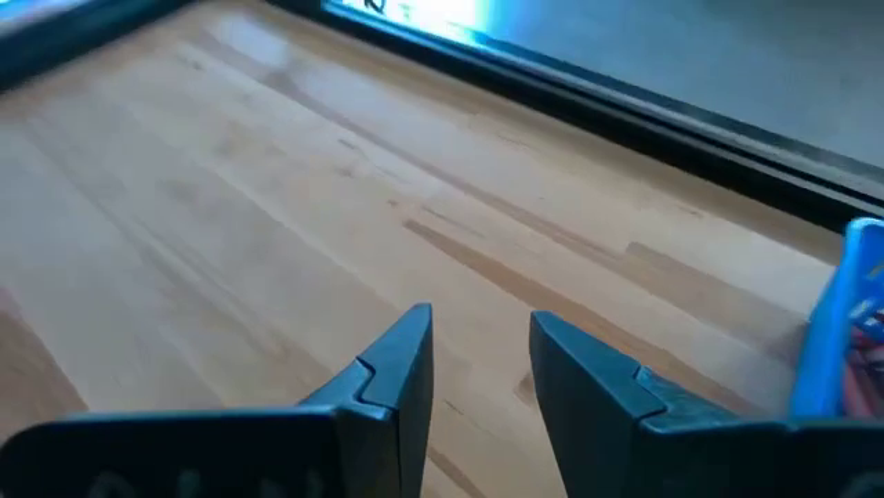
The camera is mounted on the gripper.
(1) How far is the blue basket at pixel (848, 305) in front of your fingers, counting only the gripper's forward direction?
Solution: The blue basket at pixel (848, 305): 0.054 meters.
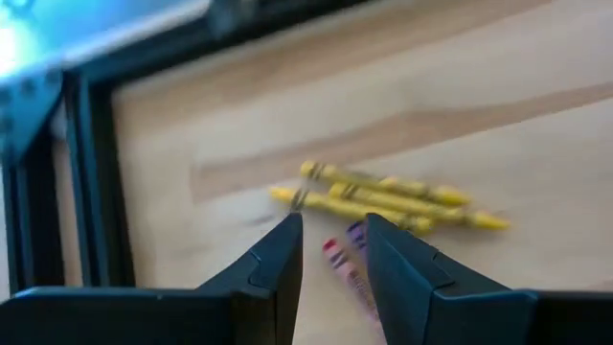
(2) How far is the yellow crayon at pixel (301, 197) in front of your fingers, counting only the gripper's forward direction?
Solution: The yellow crayon at pixel (301, 197): 0.072 meters.
